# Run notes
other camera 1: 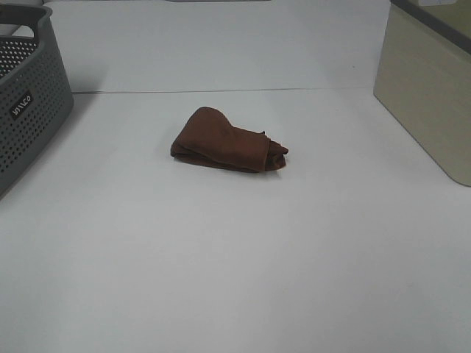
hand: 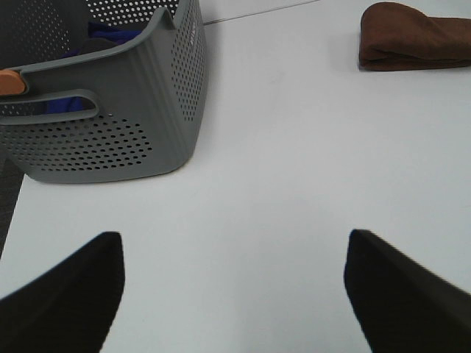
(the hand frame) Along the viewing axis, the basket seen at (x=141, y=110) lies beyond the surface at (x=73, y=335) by 29 centimetres.
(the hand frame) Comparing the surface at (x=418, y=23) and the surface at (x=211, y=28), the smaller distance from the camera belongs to the surface at (x=418, y=23).
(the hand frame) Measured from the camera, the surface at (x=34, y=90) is 34 centimetres away.
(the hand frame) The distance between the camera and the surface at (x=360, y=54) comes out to 54 centimetres.
